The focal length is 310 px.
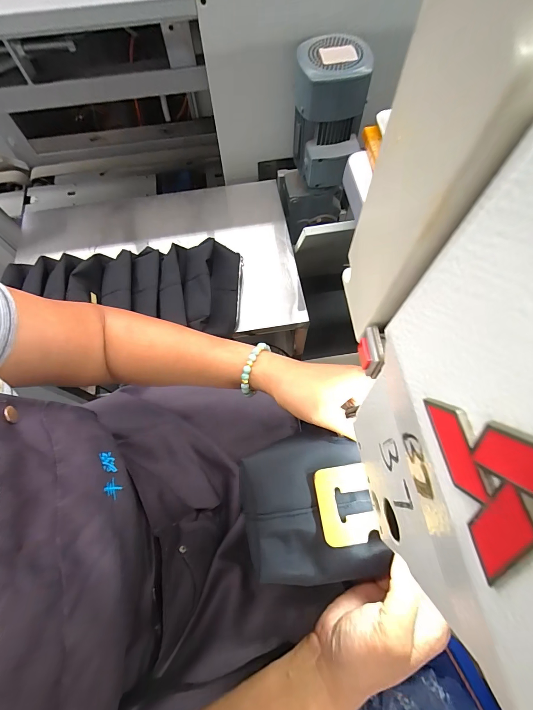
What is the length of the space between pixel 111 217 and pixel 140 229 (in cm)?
8.3

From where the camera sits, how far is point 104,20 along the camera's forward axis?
0.581 m

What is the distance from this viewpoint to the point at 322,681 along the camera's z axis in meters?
0.222

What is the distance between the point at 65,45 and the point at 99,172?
26.23 inches

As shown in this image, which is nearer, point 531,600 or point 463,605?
point 531,600

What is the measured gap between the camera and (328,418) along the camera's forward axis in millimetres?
251

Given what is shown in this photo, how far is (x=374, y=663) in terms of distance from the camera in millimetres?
203

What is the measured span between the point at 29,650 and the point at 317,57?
0.890 meters

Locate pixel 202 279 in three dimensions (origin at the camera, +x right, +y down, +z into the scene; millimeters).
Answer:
(-137, -161, 666)

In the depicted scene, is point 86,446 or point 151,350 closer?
point 86,446

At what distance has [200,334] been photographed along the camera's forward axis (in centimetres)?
33.9

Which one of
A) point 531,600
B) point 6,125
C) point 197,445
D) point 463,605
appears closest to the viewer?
point 531,600

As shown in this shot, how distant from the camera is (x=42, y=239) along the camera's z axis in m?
0.951

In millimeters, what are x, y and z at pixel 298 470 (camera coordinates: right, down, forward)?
(25, 89, 242)

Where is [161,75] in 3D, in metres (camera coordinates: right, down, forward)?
(-0.240, -0.641, 0.718)

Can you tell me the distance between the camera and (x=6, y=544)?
0.562 feet

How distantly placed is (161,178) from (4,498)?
1.410m

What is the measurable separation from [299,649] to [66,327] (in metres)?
0.345

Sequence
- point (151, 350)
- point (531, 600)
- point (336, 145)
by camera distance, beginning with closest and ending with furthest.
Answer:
point (531, 600), point (151, 350), point (336, 145)

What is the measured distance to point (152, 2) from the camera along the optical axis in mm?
583

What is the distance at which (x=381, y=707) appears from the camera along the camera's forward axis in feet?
1.770

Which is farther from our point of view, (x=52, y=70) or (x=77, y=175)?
(x=77, y=175)

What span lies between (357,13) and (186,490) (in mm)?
1040
